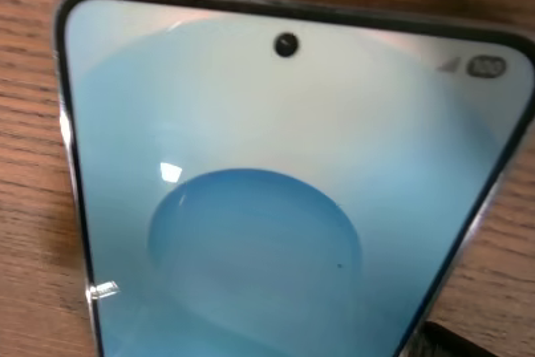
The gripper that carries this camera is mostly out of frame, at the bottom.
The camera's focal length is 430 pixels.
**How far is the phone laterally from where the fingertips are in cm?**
1.6 cm to the right

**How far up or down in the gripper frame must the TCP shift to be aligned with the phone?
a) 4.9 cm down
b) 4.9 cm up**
b)

